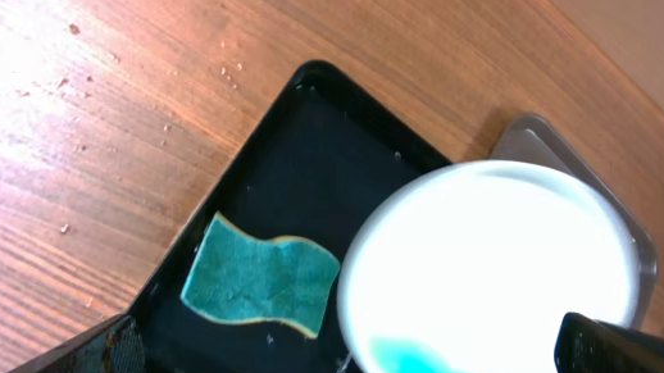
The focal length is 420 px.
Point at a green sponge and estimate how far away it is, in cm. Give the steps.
Position in the image: (259, 280)
Opposite edges: (195, 261), (327, 300)
Apparent size = sqrt((327 - 195)^2 + (300 - 261)^2) = 138 px
Physical size: about 10.4 cm
Depth = focal length * physical size / apparent size = 420 * 10.4 / 138 = 31.7 cm
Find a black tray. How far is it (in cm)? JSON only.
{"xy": [330, 155], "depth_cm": 37.5}
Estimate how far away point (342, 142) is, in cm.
38.1
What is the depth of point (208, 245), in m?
0.294
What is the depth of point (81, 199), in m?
0.294
